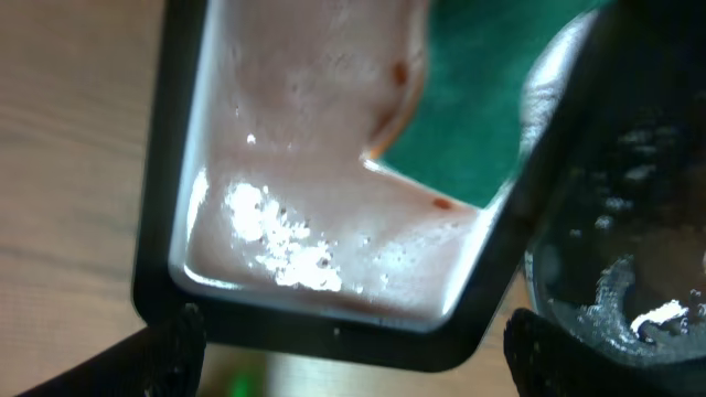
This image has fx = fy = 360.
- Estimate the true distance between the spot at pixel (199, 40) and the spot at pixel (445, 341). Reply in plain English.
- That's roughly 22.5 cm.
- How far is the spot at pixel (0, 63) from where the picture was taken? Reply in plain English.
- The depth is 16.1 cm.
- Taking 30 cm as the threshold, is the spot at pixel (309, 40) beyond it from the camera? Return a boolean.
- False
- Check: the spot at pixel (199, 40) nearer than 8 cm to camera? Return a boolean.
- False
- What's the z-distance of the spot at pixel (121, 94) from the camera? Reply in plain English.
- Around 17.2 cm.
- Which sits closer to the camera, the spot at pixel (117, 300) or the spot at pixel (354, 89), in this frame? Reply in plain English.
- The spot at pixel (354, 89).
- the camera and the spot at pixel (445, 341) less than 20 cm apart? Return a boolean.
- False
